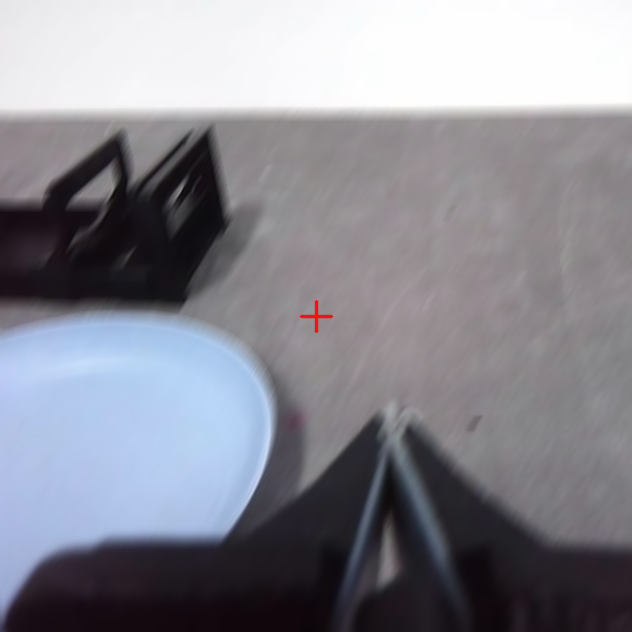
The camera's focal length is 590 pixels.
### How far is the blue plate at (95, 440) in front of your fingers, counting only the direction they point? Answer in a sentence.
Measured along the approach axis, the fingertips are short of the blue plate at (95, 440) by 128mm.

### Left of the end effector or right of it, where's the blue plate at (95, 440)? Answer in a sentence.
With respect to the fingers, the blue plate at (95, 440) is located on the left.

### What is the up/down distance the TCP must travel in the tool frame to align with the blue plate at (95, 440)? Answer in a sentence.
Looking through the wrist camera, the vertical separation between the gripper's forward line and the blue plate at (95, 440) is 87mm down.

